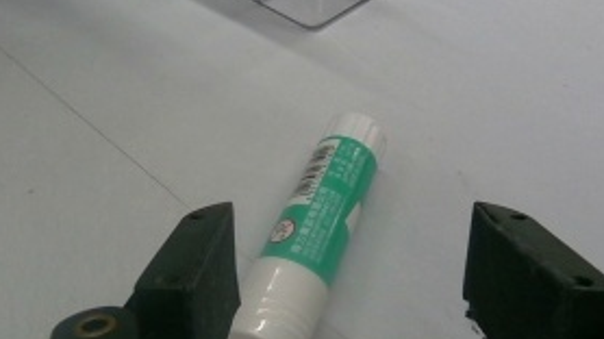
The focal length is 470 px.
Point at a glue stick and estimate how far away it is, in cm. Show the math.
Pixel: (285, 283)
Opposite edges: (275, 227), (342, 253)
Apparent span = √((342 − 275)² + (253 − 227)²) = 72 px
Real span ≈ 2.3 cm
Distance = focal length × real span / apparent span = 470 × 2.3 / 72 = 15.0 cm
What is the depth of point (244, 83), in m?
0.230
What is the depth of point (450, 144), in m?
0.206
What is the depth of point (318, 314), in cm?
14.1
